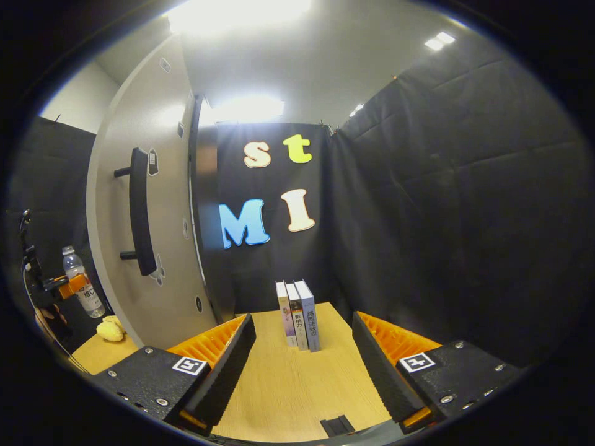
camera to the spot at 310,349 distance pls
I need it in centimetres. 49.6
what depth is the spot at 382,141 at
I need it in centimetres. 86.0
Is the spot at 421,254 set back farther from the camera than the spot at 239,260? no
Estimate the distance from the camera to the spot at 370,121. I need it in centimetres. 92.9
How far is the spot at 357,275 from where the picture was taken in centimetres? 104.0
